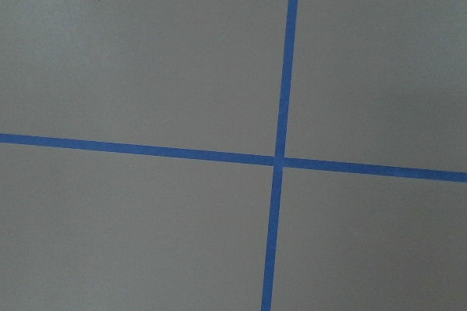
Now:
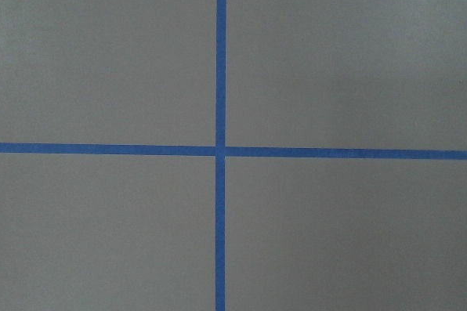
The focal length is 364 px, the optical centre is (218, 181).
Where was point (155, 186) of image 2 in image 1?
[212, 191]
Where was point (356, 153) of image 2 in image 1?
[419, 173]
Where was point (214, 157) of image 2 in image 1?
[272, 167]
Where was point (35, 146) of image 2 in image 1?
[104, 144]
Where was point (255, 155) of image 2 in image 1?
[314, 168]
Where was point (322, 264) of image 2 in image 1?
[374, 283]
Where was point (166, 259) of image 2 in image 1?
[217, 263]
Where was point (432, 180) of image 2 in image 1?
out of view
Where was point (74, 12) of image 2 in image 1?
[148, 19]
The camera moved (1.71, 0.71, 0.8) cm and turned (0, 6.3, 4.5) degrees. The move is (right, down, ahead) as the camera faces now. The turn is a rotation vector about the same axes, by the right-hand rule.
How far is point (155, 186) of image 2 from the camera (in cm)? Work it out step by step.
Match in image 1: (212, 191)
Lens distortion: small
Corrected for the turn = (212, 191) rotated by (0, -6.3, -4.5) degrees = (173, 193)
Disparity in x = 173 − 155 = 18 px
Pixels from centre = 173 − 218 = -45 px
Depth = (focal length × move right − pixels from centre × move ahead) / disparity = (364 × 1.71 − (-45) × 0.8) / 18 = (622.44 − (-36)) / 18 = 658.44 / 18 = 36.6 cm
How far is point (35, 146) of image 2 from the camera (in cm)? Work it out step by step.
Match in image 1: (104, 144)
Lens distortion: small
Corrected for the turn = (104, 144) rotated by (0, -6.3, -4.5) degrees = (56, 153)
Disparity in x = 56 − 35 = 21 px
Pixels from centre = 56 − 218 = -162 px
Depth = (focal length × move right − pixels from centre × move ahead) / disparity = (364 × 1.71 − (-162) × 0.8) / 21 = (622.44 − (-129.6)) / 21 = 752.04 / 21 = 35.8 cm
